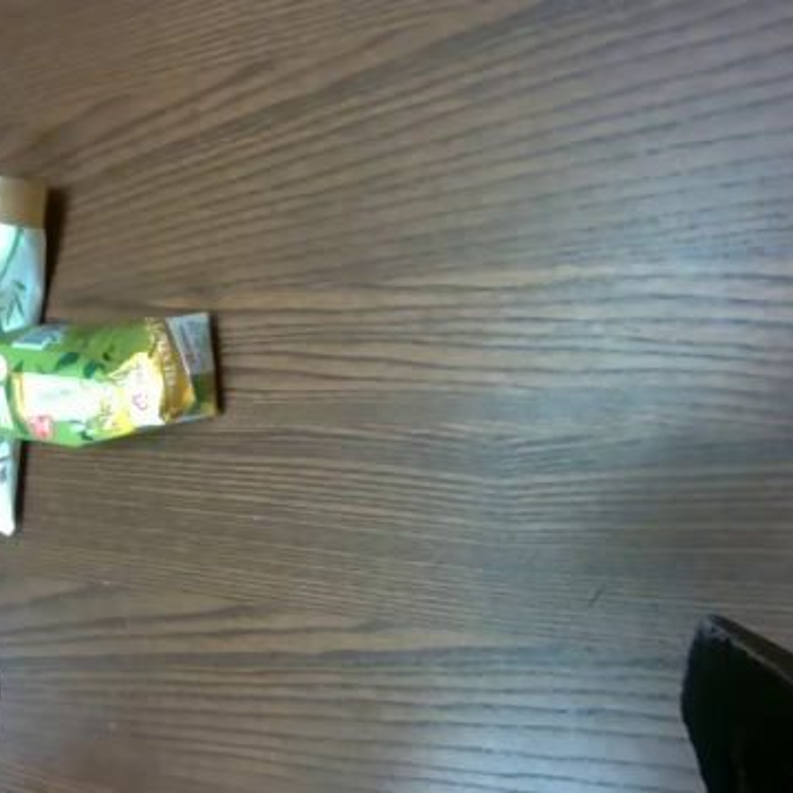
Quick one, camera's view: which side of the green tea packet at pixel (89, 384) is farther from the gripper, right or left?
=> left
To tow the green tea packet at pixel (89, 384) further from the centre of the photo, which side of it should the rope be tied to, right or left?
=> left
